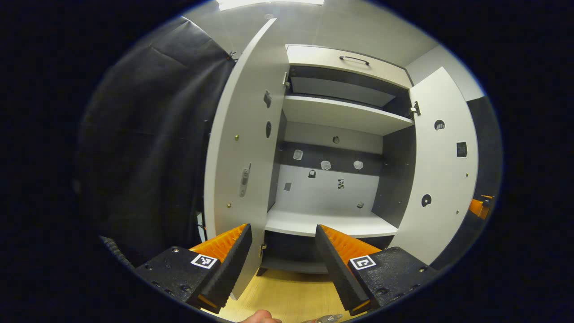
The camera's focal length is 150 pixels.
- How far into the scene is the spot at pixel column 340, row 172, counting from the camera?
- 24.3 in.
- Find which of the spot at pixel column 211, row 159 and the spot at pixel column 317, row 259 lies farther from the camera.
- The spot at pixel column 317, row 259.
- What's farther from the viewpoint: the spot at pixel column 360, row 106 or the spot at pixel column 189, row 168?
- The spot at pixel column 189, row 168.
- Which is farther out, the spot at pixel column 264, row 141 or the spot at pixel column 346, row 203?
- The spot at pixel column 346, row 203.
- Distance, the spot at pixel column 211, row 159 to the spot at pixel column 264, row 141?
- 6.1 in.
